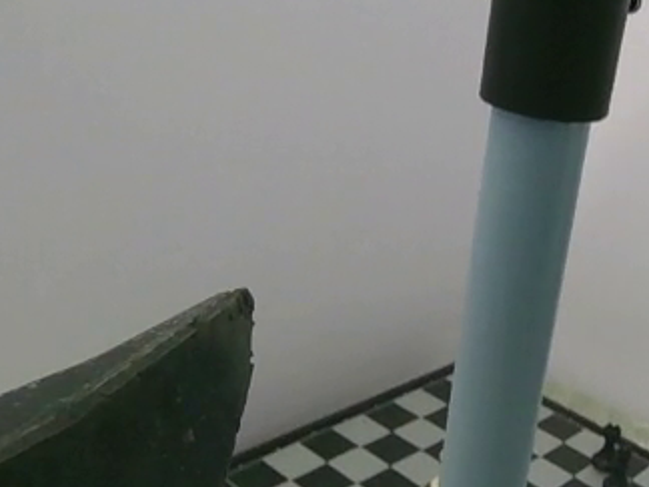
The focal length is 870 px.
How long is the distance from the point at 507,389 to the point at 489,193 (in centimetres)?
3.9

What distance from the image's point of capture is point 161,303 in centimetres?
63.7

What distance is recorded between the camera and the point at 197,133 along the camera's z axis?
24.28 inches

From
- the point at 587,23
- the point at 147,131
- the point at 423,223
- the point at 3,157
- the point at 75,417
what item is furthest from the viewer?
the point at 423,223

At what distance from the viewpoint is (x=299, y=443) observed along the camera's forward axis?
733 millimetres

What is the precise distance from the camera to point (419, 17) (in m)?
0.72

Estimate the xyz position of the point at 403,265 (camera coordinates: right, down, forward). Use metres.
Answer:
(0.075, 0.020, 0.804)

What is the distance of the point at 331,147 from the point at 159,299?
17.7 centimetres

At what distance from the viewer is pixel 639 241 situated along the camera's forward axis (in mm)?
826

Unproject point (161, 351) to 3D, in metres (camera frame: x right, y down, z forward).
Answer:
(-0.020, 0.014, 0.122)

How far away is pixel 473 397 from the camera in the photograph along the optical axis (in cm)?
17.0

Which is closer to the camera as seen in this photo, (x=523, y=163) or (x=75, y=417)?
(x=75, y=417)

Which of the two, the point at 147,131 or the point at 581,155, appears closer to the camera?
the point at 581,155

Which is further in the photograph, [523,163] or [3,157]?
[3,157]

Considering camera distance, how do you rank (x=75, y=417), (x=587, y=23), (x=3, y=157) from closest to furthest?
1. (x=75, y=417)
2. (x=587, y=23)
3. (x=3, y=157)

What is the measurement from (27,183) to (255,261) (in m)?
0.19

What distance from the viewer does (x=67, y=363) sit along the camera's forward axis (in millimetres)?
602

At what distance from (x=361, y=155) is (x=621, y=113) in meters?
0.28

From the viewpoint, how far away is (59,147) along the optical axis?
1.820 feet

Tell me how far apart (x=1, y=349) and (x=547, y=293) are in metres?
0.47

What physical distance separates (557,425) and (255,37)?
429 millimetres

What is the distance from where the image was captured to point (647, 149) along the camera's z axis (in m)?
0.80

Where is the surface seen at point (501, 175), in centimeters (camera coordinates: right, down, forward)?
(3.2, -1.2, 15.3)
